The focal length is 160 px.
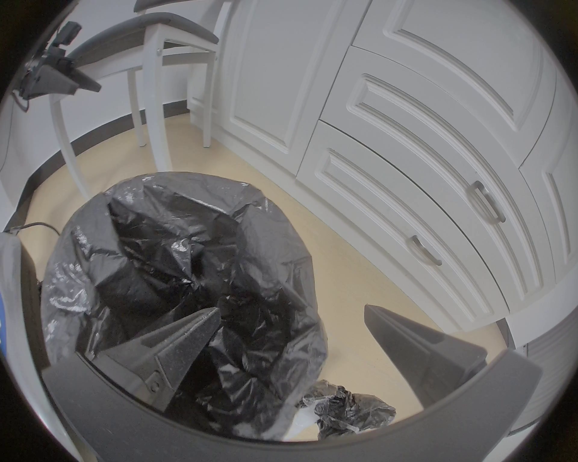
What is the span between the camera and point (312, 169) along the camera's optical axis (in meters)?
0.402

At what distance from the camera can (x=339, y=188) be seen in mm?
384

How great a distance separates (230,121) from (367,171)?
51.2 cm

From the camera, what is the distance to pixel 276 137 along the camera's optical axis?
415 millimetres

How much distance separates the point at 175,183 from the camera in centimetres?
10.8

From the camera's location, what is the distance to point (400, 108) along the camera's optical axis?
0.201m

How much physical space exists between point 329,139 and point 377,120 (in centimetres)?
11.7

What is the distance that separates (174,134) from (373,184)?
884mm

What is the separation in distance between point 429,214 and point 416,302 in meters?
0.312

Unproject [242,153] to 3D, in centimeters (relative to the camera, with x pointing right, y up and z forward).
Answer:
(-17.9, 30.2, 55.3)

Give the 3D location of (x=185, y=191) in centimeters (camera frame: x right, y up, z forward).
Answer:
(-8.0, 3.1, 10.6)

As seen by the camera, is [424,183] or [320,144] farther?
[320,144]

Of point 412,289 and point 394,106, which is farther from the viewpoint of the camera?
point 412,289

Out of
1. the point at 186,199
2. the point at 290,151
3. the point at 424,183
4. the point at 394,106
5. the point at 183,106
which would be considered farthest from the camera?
the point at 183,106

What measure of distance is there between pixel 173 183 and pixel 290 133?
14.53 inches

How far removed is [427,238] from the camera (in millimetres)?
289

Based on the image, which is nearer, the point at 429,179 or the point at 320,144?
the point at 429,179

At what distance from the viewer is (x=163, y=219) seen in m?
0.113

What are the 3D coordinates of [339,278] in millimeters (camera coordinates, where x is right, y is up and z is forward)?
(133, -123, 386)

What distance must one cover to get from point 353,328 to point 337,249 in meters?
0.218

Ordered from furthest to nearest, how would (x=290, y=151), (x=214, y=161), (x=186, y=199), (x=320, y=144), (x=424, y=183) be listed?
(x=214, y=161) → (x=290, y=151) → (x=320, y=144) → (x=424, y=183) → (x=186, y=199)

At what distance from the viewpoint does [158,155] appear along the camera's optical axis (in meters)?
0.240

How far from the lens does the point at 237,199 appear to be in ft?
0.368
